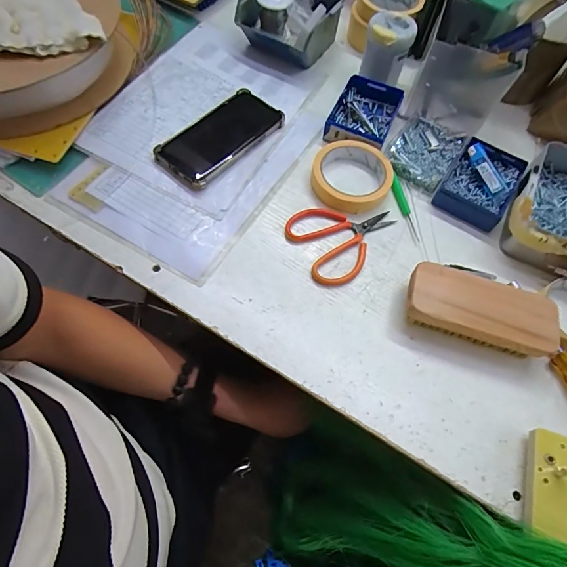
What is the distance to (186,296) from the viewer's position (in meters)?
0.396

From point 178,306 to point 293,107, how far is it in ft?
1.089

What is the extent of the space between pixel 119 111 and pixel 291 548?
574 mm

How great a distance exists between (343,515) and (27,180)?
52.8 centimetres

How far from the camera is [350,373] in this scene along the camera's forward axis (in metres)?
0.367

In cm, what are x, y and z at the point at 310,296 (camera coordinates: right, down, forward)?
(2.9, 1.5, 40.5)

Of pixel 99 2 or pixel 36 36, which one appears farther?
pixel 99 2

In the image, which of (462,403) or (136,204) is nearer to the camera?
(462,403)

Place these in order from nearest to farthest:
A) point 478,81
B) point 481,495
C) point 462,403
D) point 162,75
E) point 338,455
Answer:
point 481,495, point 462,403, point 338,455, point 478,81, point 162,75

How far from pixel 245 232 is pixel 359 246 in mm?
131

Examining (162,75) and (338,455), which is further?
(162,75)

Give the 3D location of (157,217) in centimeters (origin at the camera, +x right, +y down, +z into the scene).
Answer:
(-14.7, -7.6, 44.6)

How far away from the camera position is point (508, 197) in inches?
18.44

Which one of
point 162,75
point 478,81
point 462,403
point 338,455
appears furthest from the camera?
point 162,75

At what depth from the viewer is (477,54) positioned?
1.548 ft

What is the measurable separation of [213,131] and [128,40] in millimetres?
217

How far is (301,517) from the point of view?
435 millimetres

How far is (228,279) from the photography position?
40.8 centimetres

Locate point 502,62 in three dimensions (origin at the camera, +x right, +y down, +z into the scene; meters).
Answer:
(0.254, -0.256, 0.456)

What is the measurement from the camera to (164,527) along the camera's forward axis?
381 millimetres

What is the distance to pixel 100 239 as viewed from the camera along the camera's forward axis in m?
0.424

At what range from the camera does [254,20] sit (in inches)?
23.66

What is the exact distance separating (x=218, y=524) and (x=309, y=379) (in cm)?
75.5
